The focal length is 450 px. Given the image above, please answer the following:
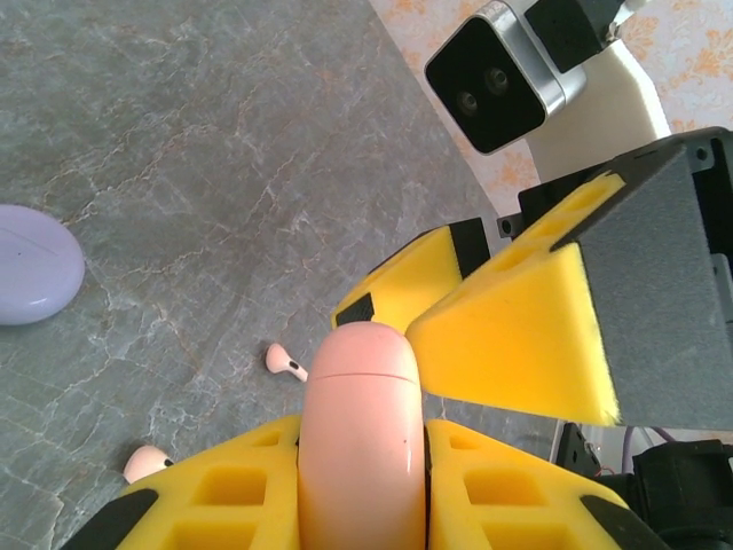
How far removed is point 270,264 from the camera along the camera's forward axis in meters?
0.29

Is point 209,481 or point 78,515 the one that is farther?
point 78,515

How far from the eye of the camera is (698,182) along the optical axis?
107mm

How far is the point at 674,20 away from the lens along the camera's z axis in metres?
0.49

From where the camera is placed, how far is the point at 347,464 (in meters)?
0.06

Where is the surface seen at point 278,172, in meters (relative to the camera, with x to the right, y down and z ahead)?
(-0.060, -0.076, 0.331)

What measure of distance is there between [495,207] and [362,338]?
0.64 metres

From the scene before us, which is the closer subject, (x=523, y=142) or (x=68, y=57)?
(x=68, y=57)

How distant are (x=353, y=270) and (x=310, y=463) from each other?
0.28 metres

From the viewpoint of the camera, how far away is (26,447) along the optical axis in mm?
171

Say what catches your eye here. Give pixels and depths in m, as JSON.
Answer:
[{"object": "pale pink rounded plastic case", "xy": [361, 401], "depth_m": 0.068}]

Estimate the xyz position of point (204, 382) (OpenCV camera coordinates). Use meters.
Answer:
(-0.080, 0.054, 0.230)

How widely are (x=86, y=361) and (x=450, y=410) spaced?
10.67 inches

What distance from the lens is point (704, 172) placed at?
0.10 m

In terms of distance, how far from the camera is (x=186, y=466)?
0.07 meters

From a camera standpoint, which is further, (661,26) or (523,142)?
(523,142)

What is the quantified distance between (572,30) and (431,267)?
8.8cm

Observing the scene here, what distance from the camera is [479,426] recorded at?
0.39 meters
